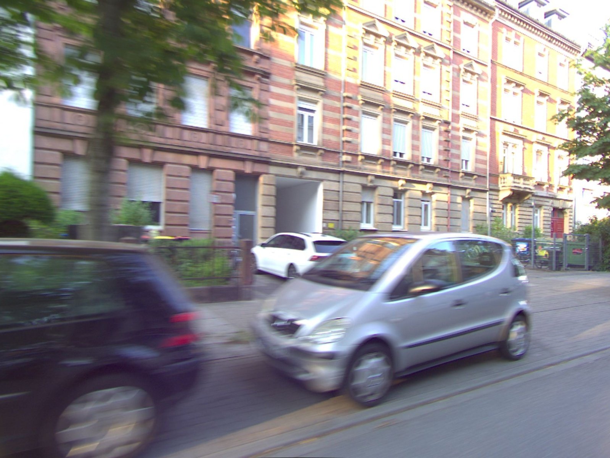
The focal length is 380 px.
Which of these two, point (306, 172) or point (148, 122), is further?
point (306, 172)

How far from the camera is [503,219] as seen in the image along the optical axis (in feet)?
84.5

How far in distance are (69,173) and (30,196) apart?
6.30 m

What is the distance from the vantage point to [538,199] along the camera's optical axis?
1091 inches

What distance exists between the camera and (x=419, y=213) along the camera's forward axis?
21.4m

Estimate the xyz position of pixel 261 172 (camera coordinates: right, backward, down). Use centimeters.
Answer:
(-188, -1621, -233)

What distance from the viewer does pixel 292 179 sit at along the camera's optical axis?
19.0 m

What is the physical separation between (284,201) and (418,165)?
7.69 m

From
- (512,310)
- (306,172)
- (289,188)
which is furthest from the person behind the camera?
(289,188)

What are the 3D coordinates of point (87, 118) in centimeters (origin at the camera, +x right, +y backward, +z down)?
(-254, -439, -125)

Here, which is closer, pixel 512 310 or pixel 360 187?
pixel 512 310

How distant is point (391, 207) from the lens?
20390mm

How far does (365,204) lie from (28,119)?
48.1 ft

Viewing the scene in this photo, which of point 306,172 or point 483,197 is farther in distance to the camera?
point 483,197

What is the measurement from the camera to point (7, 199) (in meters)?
6.98

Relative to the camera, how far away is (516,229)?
2621cm

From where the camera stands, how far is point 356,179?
61.2 feet

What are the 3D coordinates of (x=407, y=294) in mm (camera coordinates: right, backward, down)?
(1050, -3850, 641)

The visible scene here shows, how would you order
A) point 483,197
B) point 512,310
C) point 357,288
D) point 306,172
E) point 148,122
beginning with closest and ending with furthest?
point 357,288 < point 148,122 < point 512,310 < point 306,172 < point 483,197

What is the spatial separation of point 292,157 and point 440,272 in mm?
13060

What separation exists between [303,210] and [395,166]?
18.0 feet

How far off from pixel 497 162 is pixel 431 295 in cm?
2447

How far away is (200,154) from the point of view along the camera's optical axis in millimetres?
14704
